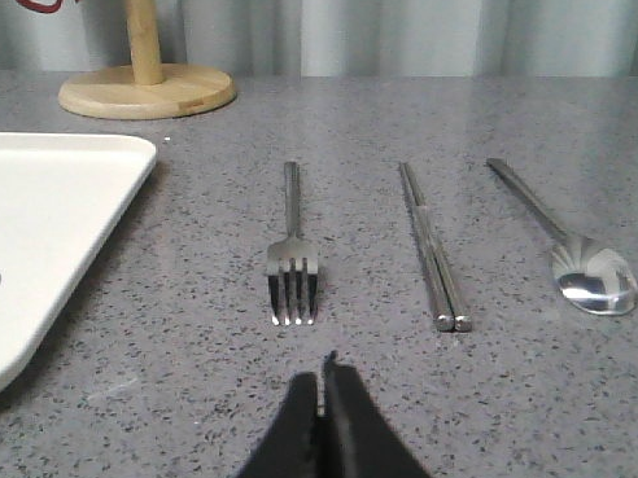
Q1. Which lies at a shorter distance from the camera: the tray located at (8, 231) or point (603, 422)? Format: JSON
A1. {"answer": "point (603, 422)"}

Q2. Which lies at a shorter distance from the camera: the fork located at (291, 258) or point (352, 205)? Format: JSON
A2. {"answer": "fork located at (291, 258)"}

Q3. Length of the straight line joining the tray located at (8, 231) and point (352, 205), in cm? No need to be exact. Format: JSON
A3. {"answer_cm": 19}

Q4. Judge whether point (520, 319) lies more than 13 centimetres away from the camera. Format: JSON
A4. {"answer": true}

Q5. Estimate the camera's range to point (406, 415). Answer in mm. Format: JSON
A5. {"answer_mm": 221}

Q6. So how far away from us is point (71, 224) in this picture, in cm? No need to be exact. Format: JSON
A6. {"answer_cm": 34}

